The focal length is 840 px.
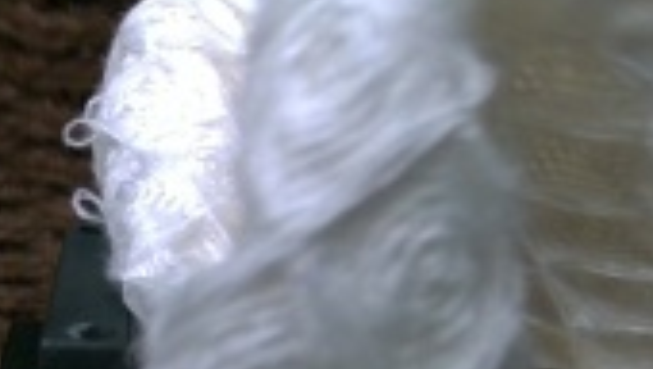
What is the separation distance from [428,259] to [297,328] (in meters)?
0.010

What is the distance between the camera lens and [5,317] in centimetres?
18.7

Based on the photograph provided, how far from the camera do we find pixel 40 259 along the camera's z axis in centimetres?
17.2

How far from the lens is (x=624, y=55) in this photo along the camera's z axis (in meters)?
0.068

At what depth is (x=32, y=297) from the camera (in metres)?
0.180

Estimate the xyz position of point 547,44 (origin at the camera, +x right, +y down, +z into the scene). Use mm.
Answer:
(15, -10, 66)

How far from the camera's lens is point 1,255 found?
0.172 metres

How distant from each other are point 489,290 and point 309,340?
1.4 centimetres

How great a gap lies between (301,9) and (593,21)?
0.068ft

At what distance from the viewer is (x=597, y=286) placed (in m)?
0.082

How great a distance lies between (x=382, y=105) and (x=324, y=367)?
0.019 metres

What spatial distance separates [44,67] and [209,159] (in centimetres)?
7.8

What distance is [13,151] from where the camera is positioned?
6.03 inches

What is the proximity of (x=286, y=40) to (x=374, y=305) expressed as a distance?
0.021 meters

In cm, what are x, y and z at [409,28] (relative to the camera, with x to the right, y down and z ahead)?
(0.5, -1.1, 6.2)

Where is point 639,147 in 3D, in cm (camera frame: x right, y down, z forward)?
(2.4, -0.3, 7.2)

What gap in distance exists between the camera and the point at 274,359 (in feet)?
0.198

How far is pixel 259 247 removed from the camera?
62 millimetres
